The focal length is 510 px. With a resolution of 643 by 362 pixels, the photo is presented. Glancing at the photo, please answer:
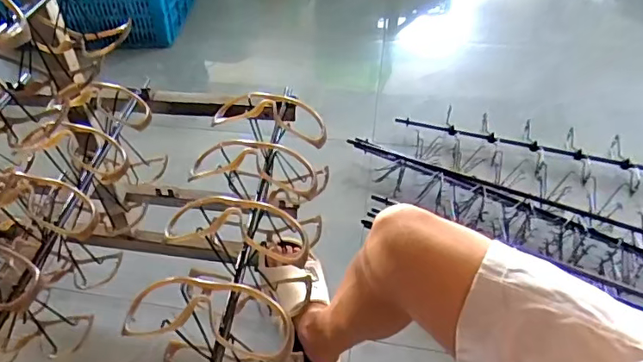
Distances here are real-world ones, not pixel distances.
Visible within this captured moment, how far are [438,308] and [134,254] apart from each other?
699 mm

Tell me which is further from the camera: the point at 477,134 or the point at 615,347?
the point at 477,134

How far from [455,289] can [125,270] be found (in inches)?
28.94

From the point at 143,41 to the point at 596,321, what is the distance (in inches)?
91.29

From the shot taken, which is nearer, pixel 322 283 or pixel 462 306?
pixel 462 306

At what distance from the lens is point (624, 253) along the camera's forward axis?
1.069 m

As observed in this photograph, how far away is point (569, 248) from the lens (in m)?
1.097

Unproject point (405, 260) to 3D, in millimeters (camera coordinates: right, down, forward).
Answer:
(81, 79, 533)

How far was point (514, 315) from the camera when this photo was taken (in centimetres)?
49.5

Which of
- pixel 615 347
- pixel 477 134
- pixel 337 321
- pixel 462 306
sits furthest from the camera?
pixel 477 134

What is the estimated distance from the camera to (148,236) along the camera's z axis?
1.016 metres

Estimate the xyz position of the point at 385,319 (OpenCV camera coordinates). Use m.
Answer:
(0.077, 0.173, 0.666)

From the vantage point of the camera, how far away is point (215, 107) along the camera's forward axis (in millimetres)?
803

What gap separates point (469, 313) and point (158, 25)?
228.1 cm

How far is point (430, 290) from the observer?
534 mm

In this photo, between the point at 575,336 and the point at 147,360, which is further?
the point at 147,360

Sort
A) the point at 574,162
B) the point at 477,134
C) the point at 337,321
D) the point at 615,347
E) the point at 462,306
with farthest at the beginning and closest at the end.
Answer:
the point at 477,134
the point at 574,162
the point at 337,321
the point at 462,306
the point at 615,347

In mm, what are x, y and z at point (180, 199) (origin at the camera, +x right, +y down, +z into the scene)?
(-281, 37, 991)

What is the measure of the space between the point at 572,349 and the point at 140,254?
81.1 centimetres

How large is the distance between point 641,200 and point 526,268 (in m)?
0.830

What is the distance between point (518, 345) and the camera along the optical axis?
1.617 ft

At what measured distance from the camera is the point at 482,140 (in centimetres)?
144.2

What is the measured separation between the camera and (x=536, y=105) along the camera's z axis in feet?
5.504
